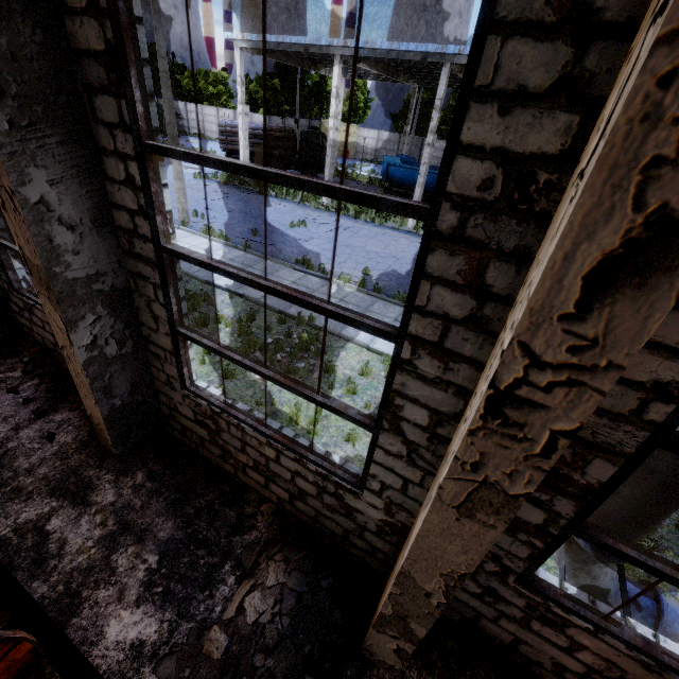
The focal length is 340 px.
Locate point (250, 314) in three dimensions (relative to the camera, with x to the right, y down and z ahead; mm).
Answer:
(-2481, -698, 9508)

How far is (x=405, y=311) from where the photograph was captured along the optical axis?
2.55m

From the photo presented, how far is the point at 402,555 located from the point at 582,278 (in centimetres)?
293

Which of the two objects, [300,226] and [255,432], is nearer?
[255,432]

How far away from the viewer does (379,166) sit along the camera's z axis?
42.9 metres

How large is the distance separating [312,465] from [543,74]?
3907 millimetres

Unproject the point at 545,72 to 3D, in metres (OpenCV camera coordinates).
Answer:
(0.97, -1.25, 1.60)

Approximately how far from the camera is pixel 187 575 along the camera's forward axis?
13.6 feet

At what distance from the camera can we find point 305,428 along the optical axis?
6797 mm

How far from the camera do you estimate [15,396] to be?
5.94m

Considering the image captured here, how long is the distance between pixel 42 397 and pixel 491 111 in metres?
7.67

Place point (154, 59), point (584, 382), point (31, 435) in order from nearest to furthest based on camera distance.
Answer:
1. point (584, 382)
2. point (31, 435)
3. point (154, 59)

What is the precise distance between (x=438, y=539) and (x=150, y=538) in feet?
13.2

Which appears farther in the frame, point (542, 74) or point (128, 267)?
point (128, 267)

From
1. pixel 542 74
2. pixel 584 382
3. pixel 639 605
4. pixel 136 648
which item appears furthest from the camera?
pixel 639 605

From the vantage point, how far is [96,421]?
188 inches

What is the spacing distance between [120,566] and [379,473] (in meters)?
3.48

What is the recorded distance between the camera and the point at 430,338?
252cm

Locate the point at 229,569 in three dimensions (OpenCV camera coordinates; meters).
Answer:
(-1.38, 2.88, 4.25)

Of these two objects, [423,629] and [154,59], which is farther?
[154,59]

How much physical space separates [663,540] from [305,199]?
21991 millimetres

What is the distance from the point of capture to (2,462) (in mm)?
4965

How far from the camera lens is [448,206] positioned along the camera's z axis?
2.06m
